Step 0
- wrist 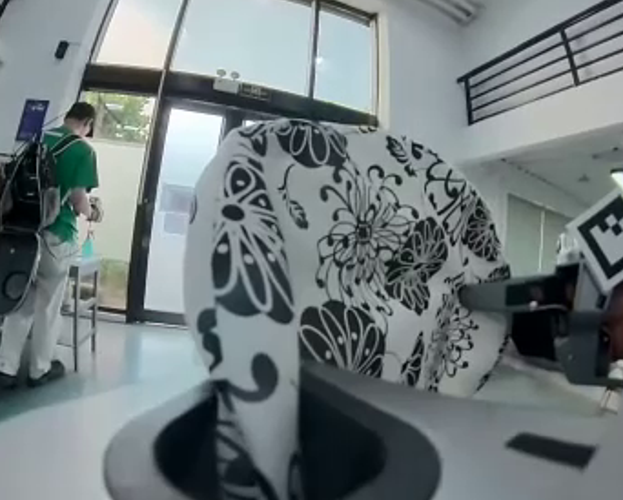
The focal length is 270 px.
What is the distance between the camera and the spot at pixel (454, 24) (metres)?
~3.03 metres

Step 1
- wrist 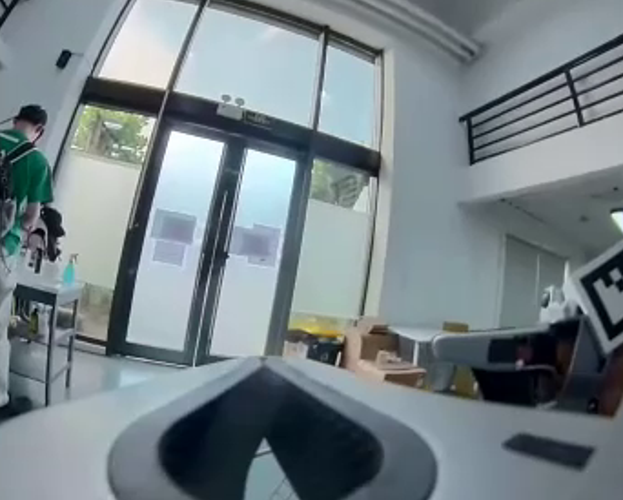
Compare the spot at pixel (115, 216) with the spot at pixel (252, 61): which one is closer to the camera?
The spot at pixel (115, 216)

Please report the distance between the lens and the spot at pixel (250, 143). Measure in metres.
~2.63 metres

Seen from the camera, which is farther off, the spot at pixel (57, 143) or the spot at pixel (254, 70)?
The spot at pixel (254, 70)

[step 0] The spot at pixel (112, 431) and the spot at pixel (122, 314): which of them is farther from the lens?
The spot at pixel (122, 314)

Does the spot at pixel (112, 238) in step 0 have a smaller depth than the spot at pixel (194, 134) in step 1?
Yes

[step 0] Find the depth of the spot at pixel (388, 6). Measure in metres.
~2.66 metres

